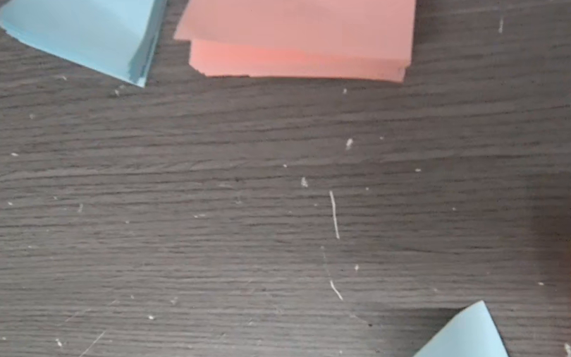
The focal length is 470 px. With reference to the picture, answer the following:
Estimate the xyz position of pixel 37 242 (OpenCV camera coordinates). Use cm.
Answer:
(-10.6, 2.7, 21.1)

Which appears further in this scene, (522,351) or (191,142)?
(191,142)

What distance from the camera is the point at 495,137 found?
6.40 inches

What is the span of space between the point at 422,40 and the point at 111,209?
0.137 m

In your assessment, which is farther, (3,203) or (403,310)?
(3,203)

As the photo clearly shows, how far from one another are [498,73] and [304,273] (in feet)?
0.317

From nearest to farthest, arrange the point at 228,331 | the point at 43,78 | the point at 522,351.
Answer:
the point at 522,351 → the point at 228,331 → the point at 43,78

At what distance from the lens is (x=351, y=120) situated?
0.578 feet

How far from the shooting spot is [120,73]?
185 mm

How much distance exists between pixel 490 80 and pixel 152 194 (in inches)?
5.31

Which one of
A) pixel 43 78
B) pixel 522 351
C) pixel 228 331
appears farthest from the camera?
pixel 43 78

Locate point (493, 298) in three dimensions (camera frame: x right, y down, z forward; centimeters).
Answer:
(7.5, 4.0, 16.1)

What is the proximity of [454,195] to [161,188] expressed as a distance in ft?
0.375

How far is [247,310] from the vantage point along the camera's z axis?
0.185m

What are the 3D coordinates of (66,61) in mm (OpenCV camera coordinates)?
(-89, -44, 208)

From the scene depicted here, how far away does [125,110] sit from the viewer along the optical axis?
0.200m

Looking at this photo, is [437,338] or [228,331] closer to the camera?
[437,338]

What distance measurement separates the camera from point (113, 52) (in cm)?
18.7

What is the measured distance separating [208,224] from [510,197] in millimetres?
113

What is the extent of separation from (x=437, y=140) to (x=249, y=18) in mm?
77

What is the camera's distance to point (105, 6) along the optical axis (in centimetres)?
19.1

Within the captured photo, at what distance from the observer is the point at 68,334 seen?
20.7cm

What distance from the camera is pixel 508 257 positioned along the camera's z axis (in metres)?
0.160
